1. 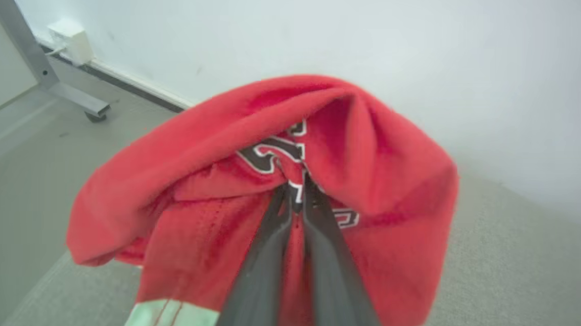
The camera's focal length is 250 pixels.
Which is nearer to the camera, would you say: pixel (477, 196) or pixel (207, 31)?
Going with pixel (477, 196).

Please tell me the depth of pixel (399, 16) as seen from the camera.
The camera is 37.4 cm from pixel (399, 16).

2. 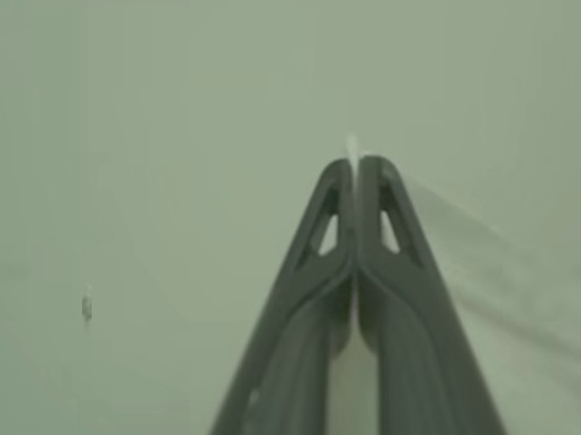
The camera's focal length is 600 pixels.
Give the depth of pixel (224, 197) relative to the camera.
Depth: 24.6 cm.

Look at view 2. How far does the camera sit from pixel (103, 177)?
Maybe 23.0 cm.

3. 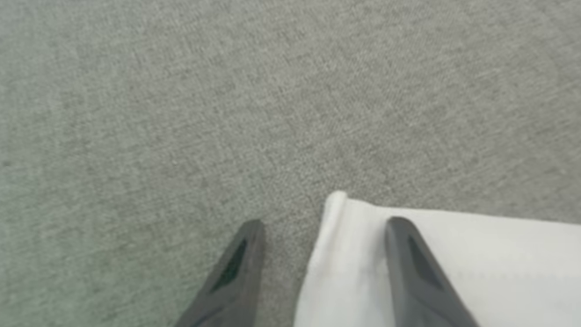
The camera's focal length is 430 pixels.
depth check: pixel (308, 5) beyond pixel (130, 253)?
Yes

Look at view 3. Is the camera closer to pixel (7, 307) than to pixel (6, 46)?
Yes

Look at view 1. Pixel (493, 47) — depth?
The depth is 36.0 cm.

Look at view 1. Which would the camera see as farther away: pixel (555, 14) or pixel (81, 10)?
Pixel (81, 10) is the more distant one.

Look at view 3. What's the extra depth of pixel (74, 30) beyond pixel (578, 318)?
Depth difference is 3.8 cm.

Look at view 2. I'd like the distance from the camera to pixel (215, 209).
Depth: 24.4 cm.

